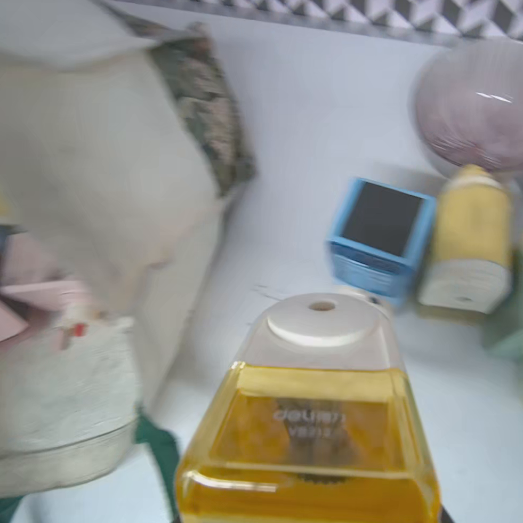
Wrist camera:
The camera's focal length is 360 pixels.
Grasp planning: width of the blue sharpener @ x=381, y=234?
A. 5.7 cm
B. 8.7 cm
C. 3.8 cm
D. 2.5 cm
A.
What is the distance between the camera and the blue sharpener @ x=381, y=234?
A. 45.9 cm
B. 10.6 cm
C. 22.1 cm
C.
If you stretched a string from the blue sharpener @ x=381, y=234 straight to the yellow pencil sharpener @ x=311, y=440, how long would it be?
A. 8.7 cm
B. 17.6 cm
B.
